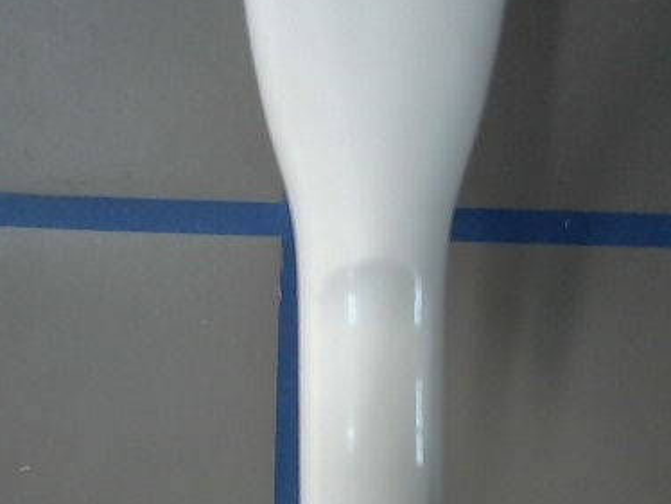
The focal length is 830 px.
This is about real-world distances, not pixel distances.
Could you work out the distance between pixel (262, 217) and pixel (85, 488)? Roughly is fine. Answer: 110 mm.
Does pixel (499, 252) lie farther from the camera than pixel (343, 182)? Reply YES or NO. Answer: YES.
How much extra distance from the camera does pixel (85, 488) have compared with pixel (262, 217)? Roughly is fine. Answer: 38 mm.
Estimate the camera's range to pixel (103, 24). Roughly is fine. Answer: 196 mm.
